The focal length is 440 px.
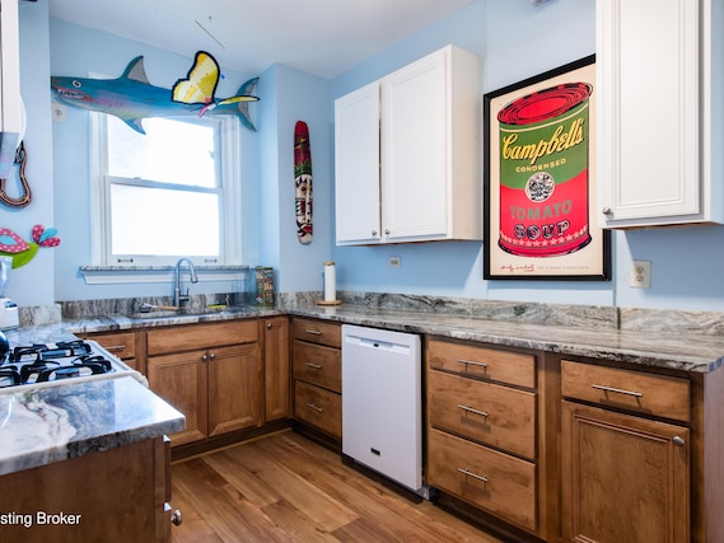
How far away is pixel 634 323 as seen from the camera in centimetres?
198

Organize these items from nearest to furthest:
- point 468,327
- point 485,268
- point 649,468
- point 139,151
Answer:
point 649,468 → point 468,327 → point 485,268 → point 139,151

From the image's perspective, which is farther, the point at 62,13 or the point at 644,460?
the point at 62,13

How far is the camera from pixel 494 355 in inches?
73.6

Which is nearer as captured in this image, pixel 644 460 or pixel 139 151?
pixel 644 460

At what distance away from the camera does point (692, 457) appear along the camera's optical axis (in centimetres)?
138

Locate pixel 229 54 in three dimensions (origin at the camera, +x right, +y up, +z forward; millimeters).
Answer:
(-962, 1577, 3150)

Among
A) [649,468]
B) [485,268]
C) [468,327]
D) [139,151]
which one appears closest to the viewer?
[649,468]

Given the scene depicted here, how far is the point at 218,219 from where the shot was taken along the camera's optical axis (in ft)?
11.2

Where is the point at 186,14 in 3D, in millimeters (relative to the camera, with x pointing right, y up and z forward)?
(-1066, 1558, 2624)

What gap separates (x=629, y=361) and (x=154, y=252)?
2872mm

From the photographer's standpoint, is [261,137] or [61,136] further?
[261,137]

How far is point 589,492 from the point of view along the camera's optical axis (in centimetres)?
159

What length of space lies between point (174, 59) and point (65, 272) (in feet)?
5.52

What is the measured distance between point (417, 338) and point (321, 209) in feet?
5.73

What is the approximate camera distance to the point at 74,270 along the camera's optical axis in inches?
106

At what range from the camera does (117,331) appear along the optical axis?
2.35m

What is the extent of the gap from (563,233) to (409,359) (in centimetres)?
98

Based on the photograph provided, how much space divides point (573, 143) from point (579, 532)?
5.47 ft

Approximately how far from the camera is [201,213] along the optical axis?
3.32 metres

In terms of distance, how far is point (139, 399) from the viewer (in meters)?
1.00

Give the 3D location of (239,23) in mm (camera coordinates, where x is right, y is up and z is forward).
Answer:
(-772, 1564, 2741)

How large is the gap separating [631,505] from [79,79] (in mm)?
3539
